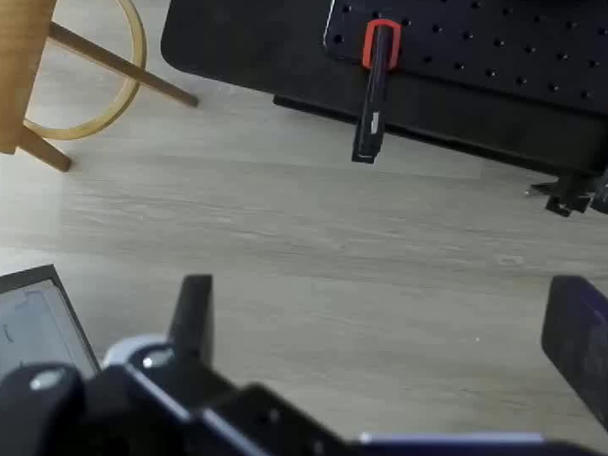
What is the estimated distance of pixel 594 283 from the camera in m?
1.227

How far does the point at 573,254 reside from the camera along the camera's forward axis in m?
1.227

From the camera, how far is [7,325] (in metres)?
0.990

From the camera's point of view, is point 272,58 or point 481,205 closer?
point 272,58

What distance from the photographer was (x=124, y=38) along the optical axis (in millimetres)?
1291

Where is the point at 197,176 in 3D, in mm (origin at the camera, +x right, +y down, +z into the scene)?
(-225, -109, 1285)

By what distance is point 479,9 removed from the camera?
2.185 ft

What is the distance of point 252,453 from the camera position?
0.084 m

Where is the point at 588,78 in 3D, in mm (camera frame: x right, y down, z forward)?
(294, -155, 663)

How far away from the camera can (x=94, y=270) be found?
51.95 inches

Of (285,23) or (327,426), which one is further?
(327,426)

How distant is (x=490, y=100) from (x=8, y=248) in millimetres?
1093

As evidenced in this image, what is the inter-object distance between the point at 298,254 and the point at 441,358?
1.165ft

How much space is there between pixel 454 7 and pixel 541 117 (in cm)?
14.9

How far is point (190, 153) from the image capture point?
128.2cm

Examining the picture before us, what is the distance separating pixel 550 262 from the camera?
123.3 cm

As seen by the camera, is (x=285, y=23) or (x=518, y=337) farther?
(x=518, y=337)

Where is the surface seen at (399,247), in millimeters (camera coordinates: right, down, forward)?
(190, 40, 1258)

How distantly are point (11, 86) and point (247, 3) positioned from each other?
28.5cm

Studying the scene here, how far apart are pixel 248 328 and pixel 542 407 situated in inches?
23.79

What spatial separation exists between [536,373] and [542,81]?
2.469 feet
